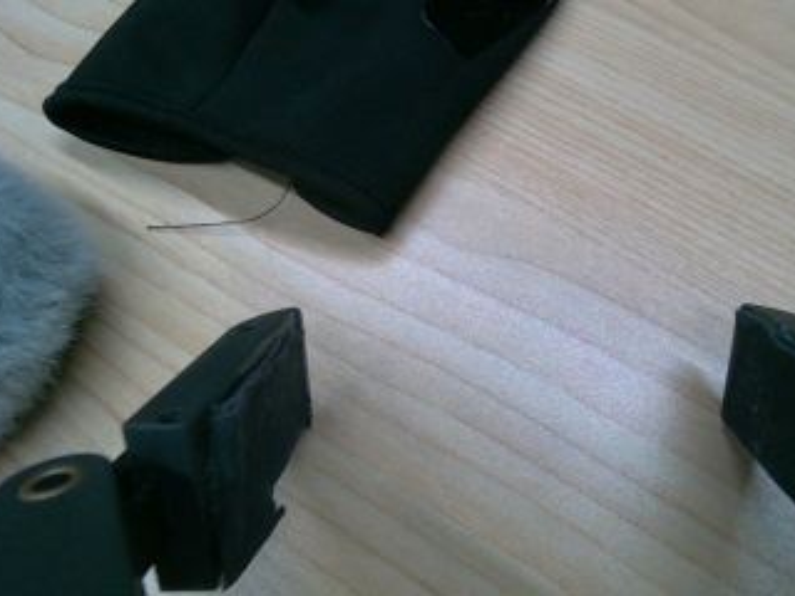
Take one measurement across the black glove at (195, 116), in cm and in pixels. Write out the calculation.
Real span ≈ 9.9 cm
Endpoints: (48, 116), (468, 116)
Apparent span = 468 - 48 = 420 px
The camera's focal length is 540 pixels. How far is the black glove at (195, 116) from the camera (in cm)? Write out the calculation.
Depth = focal length · real span / apparent span = 540 · 9.9 / 420 = 12.7 cm
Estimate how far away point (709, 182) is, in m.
0.130
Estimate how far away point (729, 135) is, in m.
0.136
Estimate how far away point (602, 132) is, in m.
0.137
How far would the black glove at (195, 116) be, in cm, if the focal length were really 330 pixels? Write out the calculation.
Depth = focal length · real span / apparent span = 330 · 9.9 / 420 = 7.8 cm
